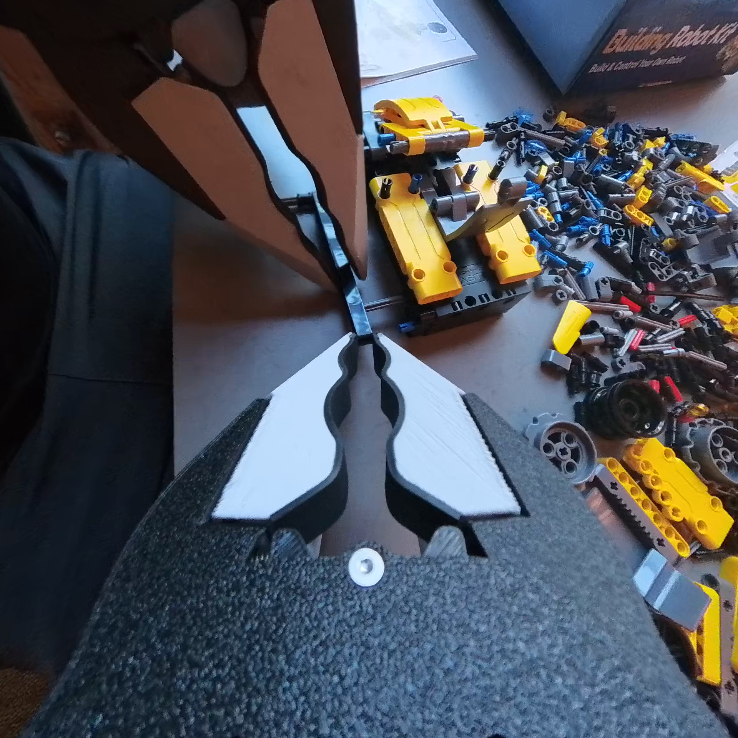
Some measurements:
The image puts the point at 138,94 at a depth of 0.10 meters.
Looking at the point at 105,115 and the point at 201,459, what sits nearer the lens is the point at 201,459.
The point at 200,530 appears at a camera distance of 0.06 meters.
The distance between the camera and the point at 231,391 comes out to 0.15 meters.
